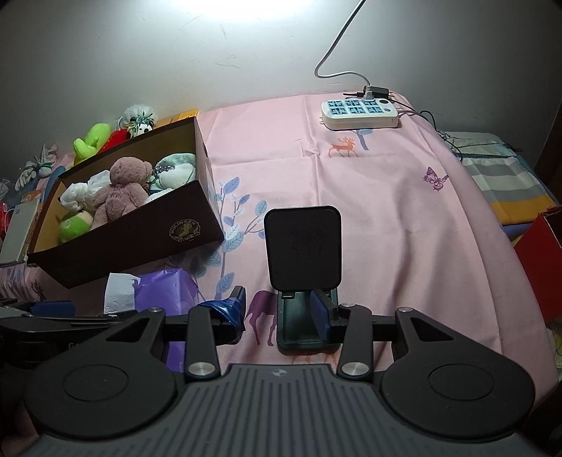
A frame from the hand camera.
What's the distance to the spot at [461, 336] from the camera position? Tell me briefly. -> Depth: 6.1 cm.
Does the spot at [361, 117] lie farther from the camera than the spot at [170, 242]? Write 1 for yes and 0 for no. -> 1
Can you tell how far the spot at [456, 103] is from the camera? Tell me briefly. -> Somewhere near 66.6 cm.
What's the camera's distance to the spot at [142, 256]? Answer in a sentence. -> That's 35.0 cm.
